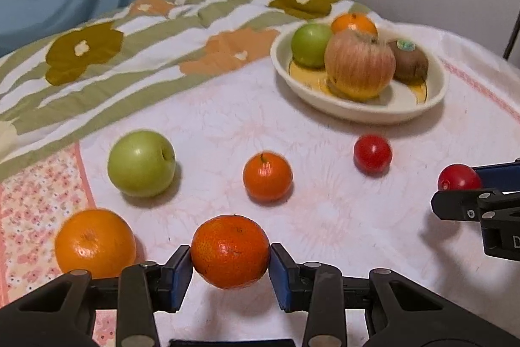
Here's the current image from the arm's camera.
If a pointer moved straight across the picture from right to left, would it pass the green apple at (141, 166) before the large orange at (356, 21)?

No

Would pulling the green apple toward the large orange at (356, 21) mean dragging it to the right in the image?

Yes

